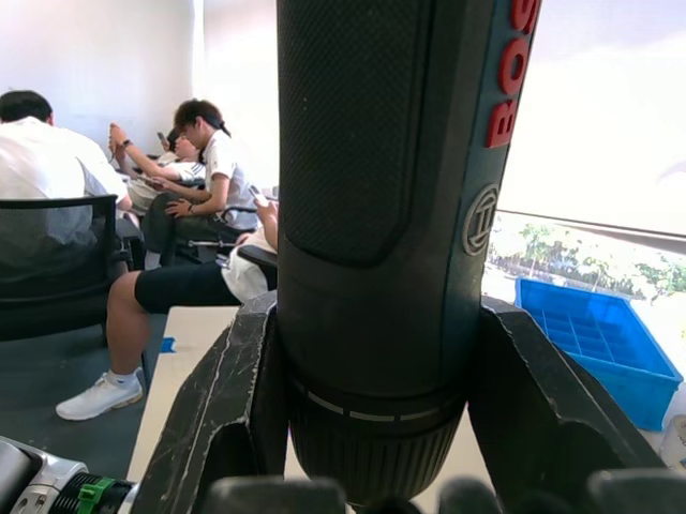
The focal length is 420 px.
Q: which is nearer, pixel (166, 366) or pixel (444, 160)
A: Pixel (444, 160).
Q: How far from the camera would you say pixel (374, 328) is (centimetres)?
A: 6.5 centimetres.
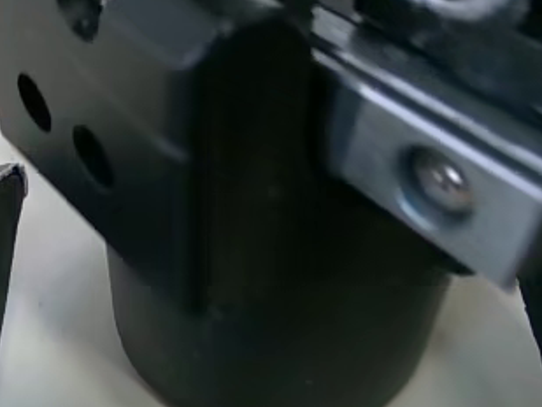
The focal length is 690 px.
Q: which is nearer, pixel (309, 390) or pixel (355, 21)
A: Pixel (355, 21).
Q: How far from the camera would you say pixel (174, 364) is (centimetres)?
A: 8.9 centimetres.
